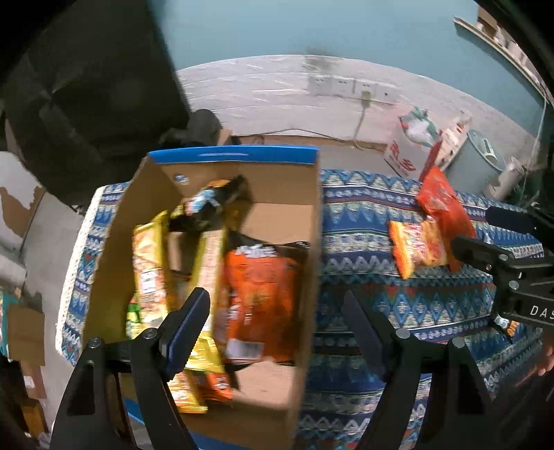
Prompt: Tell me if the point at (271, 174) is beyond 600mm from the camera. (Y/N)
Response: N.

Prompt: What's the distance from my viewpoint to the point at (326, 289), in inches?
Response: 10.1in.

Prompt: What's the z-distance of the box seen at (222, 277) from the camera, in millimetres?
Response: 212mm.

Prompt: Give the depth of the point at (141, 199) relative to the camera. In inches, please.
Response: 9.6in.

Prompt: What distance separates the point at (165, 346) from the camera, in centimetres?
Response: 6.4cm.

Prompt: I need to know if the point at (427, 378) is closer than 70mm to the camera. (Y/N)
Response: N.

